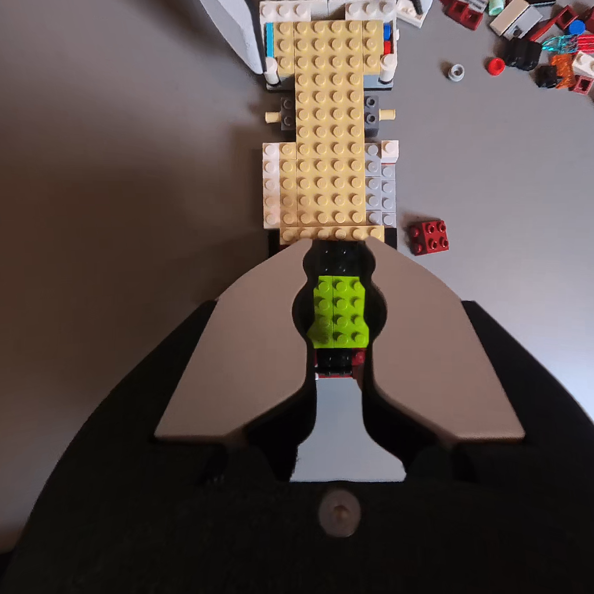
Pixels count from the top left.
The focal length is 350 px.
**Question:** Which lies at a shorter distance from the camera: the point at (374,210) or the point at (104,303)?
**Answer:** point at (374,210)

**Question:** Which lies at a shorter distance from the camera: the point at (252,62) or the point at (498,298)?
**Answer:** point at (252,62)

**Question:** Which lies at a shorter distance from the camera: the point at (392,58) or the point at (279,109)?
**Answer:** point at (392,58)

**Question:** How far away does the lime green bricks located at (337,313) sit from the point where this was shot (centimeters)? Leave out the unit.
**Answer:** 16.4

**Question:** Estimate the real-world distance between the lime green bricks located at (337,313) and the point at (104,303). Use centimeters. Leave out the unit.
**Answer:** 12.5

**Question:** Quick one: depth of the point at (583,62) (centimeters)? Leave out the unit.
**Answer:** 15.0

